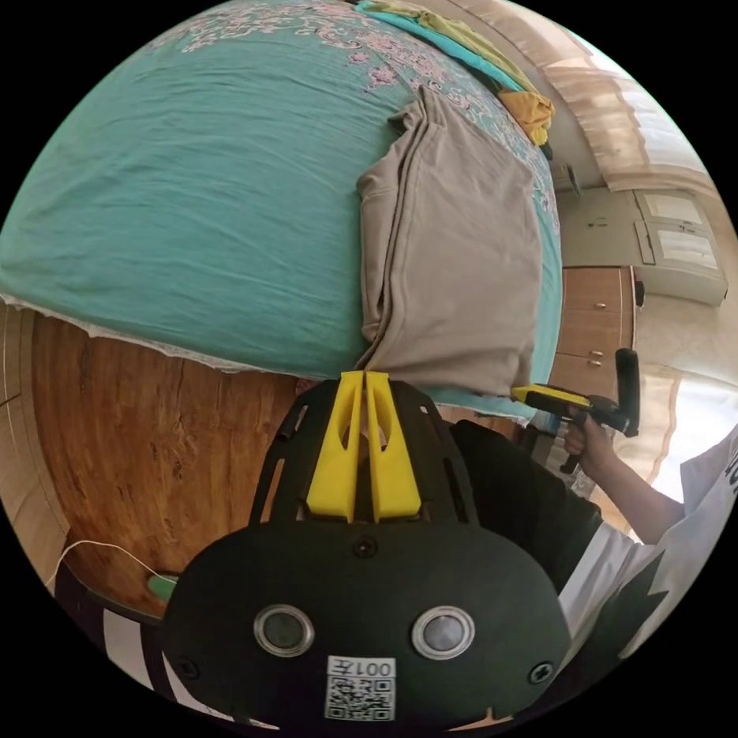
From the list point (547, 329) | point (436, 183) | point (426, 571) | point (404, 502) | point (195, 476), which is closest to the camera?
point (426, 571)

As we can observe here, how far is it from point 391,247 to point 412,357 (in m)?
0.104

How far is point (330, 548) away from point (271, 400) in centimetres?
78.3

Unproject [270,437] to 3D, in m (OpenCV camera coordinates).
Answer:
(-0.366, 0.252, 0.754)

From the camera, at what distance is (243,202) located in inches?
5.17

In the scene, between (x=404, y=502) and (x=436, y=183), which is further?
(x=436, y=183)

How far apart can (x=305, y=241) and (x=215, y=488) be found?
890 mm

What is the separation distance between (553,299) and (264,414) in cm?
94.6

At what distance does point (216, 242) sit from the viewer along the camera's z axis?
12.9cm

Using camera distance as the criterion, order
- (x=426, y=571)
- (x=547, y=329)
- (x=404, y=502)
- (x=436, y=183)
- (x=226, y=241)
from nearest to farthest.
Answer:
1. (x=426, y=571)
2. (x=404, y=502)
3. (x=226, y=241)
4. (x=436, y=183)
5. (x=547, y=329)

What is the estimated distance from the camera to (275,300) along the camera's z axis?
157 millimetres

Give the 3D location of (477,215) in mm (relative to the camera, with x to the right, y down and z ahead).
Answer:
(146, -209, 238)

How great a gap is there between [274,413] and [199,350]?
2.209 ft

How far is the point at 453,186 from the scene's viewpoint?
0.209 metres

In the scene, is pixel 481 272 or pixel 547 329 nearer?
pixel 481 272

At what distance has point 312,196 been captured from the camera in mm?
155

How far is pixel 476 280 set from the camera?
0.247m

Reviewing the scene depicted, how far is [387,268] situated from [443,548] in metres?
0.188

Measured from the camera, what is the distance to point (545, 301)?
39.3 centimetres

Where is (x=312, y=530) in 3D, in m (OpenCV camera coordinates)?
(-0.015, 0.042, 0.048)

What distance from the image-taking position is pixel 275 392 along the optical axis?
0.753 m

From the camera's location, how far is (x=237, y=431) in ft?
2.233

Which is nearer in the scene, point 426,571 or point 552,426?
point 426,571
